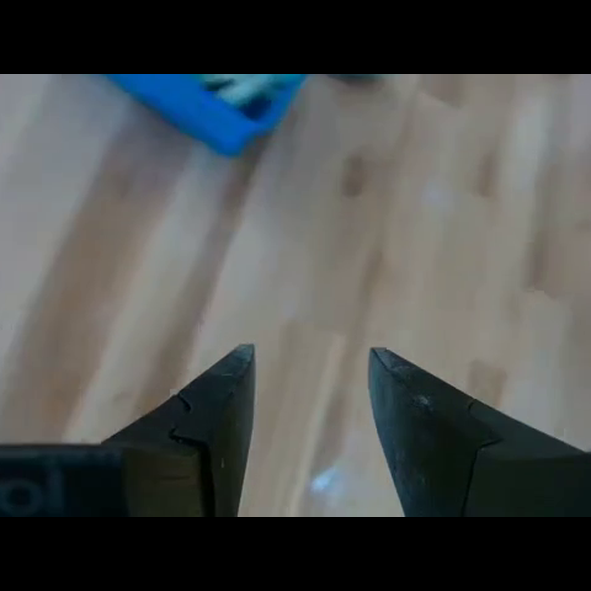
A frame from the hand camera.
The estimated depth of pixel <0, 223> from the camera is 20.6 centimeters.
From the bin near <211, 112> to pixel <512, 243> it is 24.9 centimeters.
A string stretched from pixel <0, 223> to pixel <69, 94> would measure 8.8 centimeters.
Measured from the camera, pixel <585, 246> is 34.4 centimeters away.
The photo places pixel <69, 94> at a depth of 23.1 centimeters.
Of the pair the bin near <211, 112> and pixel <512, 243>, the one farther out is pixel <512, 243>.
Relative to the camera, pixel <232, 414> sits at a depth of 8.1 centimeters.
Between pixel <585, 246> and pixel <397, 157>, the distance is 18.6 centimeters.
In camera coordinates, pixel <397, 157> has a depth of 29.9 centimeters.
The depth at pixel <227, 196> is 25.0 centimeters.
